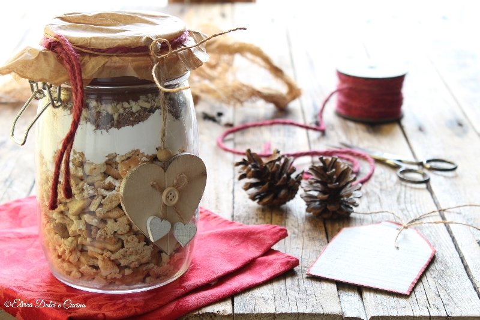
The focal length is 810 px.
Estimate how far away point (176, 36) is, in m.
0.500
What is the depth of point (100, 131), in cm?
49.7
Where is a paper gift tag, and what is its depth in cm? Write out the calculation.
Location: (375, 257)
Edge pixels: (310, 267), (434, 254)
Size in the image = √((434 − 310)² + (267 − 254)²) = 125 px
Actual size ≈ 8.7 cm
Distance = focal length × actual size ÷ size in the image = 810 × 8.7 ÷ 125 = 56.4 cm
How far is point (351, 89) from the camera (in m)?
0.815
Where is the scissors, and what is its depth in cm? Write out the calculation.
Location: (404, 161)
Edge pixels: (340, 143), (455, 169)
Size in the image = √((455 − 340)² + (169 − 143)²) = 118 px
Actual size ≈ 10.3 cm
Distance = focal length × actual size ÷ size in the image = 810 × 10.3 ÷ 118 = 70.7 cm
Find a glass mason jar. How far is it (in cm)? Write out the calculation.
Location: (98, 179)
Edge pixels: (95, 290), (125, 78)
Size in the image = √((125 − 95)² + (290 − 78)²) = 214 px
Actual size ≈ 13.5 cm
Distance = focal length × actual size ÷ size in the image = 810 × 13.5 ÷ 214 = 51.1 cm
